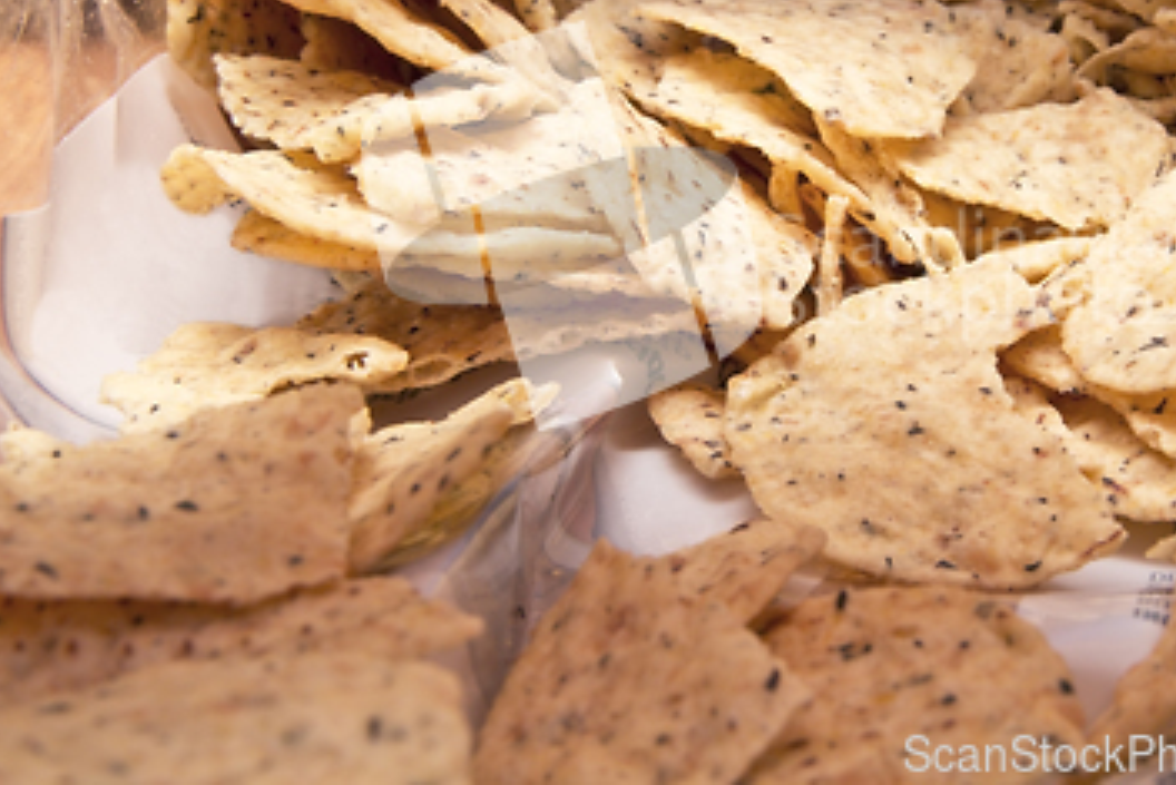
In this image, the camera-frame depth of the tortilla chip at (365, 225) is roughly 21.4 centimetres.
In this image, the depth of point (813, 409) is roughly 21.5 centimetres.
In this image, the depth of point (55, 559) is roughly 16.4 centimetres.
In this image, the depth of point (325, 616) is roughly 16.7 centimetres.
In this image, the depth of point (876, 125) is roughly 24.0 centimetres.
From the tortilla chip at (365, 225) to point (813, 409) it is 6.1 centimetres.
